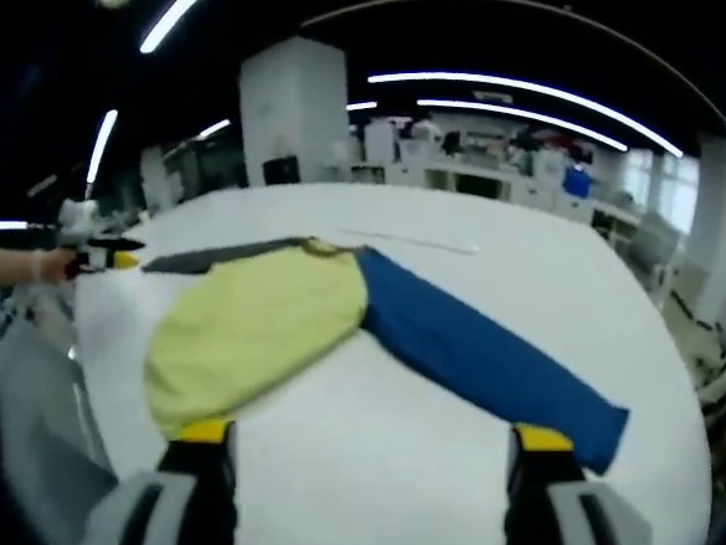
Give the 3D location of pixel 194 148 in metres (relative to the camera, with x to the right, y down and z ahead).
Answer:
(-3.587, -2.797, 4.276)

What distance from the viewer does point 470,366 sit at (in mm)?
218

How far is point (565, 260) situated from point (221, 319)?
25.09 inches

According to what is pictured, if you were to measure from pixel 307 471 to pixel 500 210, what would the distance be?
868mm

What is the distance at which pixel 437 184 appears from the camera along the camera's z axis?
259.3 centimetres

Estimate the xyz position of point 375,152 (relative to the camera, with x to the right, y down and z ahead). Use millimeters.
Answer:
(118, -1205, 2395)

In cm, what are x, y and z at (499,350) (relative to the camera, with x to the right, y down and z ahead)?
(14.1, 7.7, 23.3)

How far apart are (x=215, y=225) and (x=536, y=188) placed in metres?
2.303

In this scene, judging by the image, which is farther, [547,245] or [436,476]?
[547,245]

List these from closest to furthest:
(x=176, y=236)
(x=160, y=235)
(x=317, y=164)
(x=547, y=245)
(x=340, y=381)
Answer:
(x=340, y=381)
(x=547, y=245)
(x=176, y=236)
(x=160, y=235)
(x=317, y=164)

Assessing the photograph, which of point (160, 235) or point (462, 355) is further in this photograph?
point (160, 235)

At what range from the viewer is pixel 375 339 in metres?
0.265

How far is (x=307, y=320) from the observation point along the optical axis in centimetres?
28.4

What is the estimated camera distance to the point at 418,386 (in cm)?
20.7

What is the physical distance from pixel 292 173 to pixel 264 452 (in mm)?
2839

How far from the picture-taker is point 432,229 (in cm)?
56.7

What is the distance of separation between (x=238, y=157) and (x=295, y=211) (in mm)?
4560

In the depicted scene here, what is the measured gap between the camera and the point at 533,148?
4.244 meters

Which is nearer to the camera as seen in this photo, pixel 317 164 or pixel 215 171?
pixel 317 164

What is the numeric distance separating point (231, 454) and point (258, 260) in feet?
1.353

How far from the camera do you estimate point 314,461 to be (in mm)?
148

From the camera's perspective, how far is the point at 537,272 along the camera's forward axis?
1.266 feet

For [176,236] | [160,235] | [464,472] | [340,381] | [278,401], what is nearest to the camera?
[464,472]
